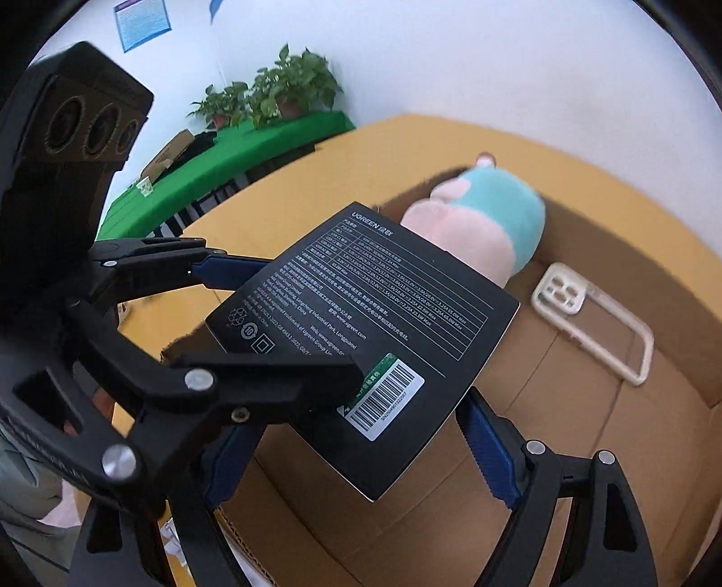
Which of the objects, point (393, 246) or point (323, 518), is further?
point (323, 518)

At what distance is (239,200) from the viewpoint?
0.502m

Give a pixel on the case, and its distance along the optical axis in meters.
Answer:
(596, 321), 0.202 meters

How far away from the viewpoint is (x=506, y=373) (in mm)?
201

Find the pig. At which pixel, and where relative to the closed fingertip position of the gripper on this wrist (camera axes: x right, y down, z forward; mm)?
[479,226], offset (84, -97, 48)

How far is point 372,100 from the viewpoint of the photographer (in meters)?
0.792

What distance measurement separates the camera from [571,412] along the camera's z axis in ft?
0.546

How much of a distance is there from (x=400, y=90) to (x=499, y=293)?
91.3cm

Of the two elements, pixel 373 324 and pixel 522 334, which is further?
pixel 522 334

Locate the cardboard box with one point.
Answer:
(587, 452)

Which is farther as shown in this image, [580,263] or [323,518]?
[580,263]

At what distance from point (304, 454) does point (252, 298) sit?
0.135m

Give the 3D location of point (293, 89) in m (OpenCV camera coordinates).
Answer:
(-0.236, -0.815, 0.758)

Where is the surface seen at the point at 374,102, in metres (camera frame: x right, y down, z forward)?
(0.058, -0.753, 0.795)

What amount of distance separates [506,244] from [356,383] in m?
0.156

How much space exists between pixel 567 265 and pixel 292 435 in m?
0.313

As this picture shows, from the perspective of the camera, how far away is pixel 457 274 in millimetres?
122

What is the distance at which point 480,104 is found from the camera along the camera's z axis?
54.3 centimetres

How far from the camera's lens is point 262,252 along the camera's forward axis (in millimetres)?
364

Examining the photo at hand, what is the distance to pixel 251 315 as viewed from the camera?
0.117m
